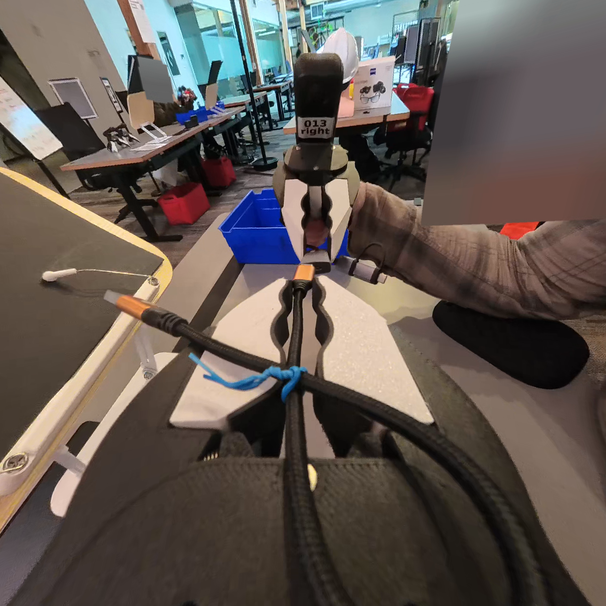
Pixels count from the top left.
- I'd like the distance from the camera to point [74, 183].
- Its depth is about 440.3 cm.
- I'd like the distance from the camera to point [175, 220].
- Its depth is about 262.4 cm.
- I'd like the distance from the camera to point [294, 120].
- Its depth is about 176.3 cm.
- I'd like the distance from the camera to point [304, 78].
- Its depth is about 22.5 cm.
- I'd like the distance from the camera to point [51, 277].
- Its depth is about 25.1 cm.
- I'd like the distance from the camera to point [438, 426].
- Its depth is about 6.2 cm.
